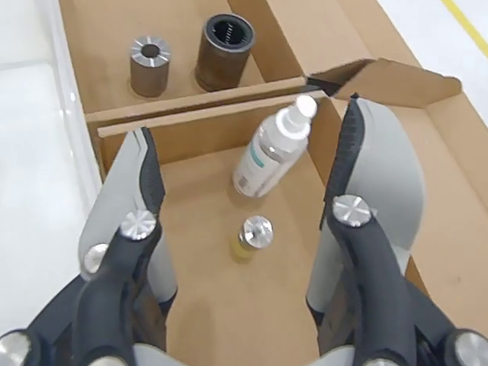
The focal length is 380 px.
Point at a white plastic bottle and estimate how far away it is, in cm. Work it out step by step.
Pixel: (267, 154)
Edge pixels: (256, 128), (295, 162)
Apparent size = sqrt((295 - 256)^2 + (162 - 128)^2) = 52 px
Real size: about 4.1 cm
Depth = focal length * real size / apparent size = 380 * 4.1 / 52 = 30.0 cm
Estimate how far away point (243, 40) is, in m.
0.374
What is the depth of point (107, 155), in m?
0.305
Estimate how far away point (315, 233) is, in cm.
36.4
